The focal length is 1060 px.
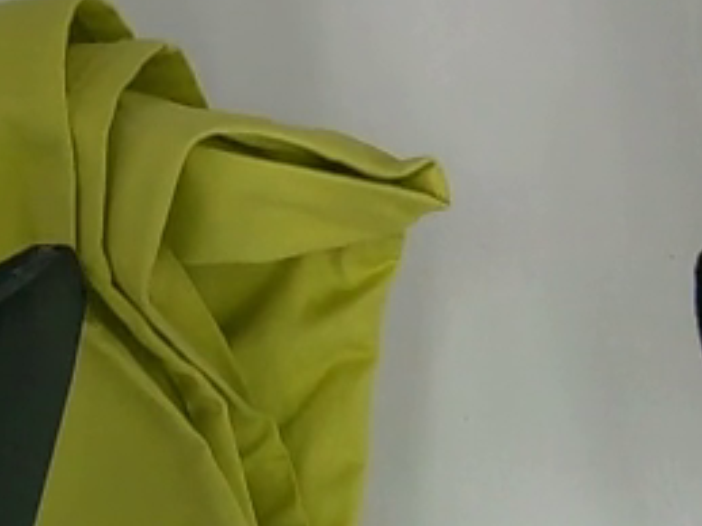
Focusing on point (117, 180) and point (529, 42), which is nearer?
point (117, 180)

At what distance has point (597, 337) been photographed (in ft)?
1.712

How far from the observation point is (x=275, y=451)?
1.261ft

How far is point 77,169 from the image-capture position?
307 millimetres

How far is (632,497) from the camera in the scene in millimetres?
505

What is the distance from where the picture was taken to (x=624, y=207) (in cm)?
54.0

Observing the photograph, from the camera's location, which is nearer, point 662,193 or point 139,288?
point 139,288

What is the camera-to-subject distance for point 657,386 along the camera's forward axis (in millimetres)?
519

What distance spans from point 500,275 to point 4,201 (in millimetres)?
269

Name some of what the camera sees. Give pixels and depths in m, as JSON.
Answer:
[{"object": "trousers", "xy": [33, 185], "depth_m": 0.316}]

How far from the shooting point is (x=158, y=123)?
310mm

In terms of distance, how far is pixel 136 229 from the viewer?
303 millimetres

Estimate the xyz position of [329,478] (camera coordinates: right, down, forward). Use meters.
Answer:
(-0.008, 0.075, 0.388)

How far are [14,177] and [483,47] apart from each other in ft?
0.995

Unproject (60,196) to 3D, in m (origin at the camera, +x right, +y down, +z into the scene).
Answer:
(-0.084, -0.020, 0.308)

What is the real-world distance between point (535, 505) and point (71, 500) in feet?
0.759

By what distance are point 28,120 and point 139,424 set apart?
3.88 inches

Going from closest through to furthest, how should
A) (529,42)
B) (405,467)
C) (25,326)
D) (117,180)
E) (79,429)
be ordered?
(25,326) → (117,180) → (79,429) → (405,467) → (529,42)
